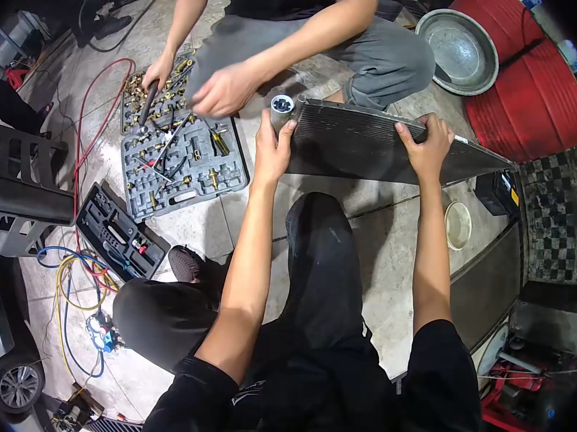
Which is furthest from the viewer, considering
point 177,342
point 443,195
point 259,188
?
point 443,195

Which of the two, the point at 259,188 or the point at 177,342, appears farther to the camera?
the point at 259,188

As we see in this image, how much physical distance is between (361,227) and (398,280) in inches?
11.09

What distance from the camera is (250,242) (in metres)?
0.365

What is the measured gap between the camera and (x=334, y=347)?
0.379m

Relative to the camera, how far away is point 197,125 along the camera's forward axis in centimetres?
70.2

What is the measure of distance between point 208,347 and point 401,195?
2.740 feet

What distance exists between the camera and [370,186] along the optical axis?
0.799 m

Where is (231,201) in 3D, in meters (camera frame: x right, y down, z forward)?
(-0.191, -0.049, 0.722)

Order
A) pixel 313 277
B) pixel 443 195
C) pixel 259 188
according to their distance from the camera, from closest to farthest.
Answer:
1. pixel 259 188
2. pixel 313 277
3. pixel 443 195

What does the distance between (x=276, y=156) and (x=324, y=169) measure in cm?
34.5

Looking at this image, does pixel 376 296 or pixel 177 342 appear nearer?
pixel 177 342

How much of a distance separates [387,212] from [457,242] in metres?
0.333

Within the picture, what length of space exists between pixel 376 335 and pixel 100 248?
1167 millimetres

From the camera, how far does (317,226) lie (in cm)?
49.3

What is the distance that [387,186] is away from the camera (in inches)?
31.62

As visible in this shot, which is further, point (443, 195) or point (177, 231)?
point (443, 195)

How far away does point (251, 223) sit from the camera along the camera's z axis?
37.1 cm

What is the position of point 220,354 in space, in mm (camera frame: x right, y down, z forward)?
(-93, 194, 255)

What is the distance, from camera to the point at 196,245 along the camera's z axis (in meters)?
0.701

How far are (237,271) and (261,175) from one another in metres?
0.169

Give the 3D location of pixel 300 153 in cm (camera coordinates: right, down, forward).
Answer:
(3.2, -15.8, 54.7)

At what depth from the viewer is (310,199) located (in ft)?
1.738
